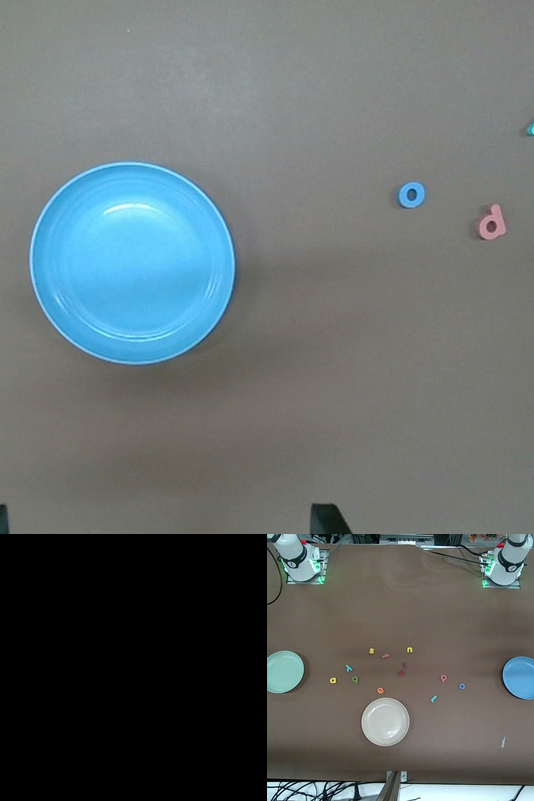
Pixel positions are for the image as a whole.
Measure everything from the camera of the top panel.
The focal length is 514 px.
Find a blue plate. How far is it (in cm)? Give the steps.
Location: (134, 264)
Endpoints: (29, 264), (236, 264)
Size in pixels = 236 - 29 = 207 px
Real size ≈ 19.8 cm
Depth = focal length * real size / size in pixels = 514 * 19.8 / 207 = 49.2 cm
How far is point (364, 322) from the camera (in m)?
0.536
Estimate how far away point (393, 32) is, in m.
0.462
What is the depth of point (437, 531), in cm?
60.4
